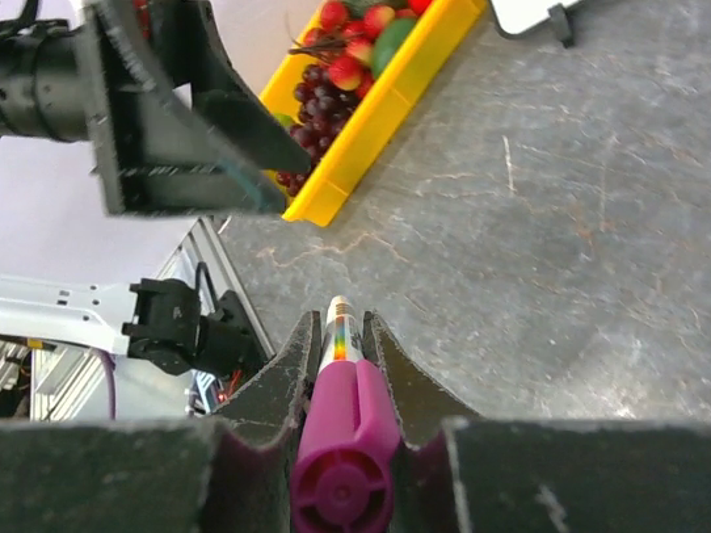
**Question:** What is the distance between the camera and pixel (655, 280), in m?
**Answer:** From where the picture was taken, pixel (655, 280) is about 0.349m away.

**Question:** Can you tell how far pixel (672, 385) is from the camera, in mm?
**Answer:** The range from the camera to pixel (672, 385) is 320mm.

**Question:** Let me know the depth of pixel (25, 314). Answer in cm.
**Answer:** Pixel (25, 314) appears at a camera distance of 47.7cm.

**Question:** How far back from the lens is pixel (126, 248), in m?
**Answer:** Measured from the camera, pixel (126, 248) is 0.828m away.

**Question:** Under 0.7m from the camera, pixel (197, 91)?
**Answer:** yes

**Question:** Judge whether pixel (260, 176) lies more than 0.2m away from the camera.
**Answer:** yes

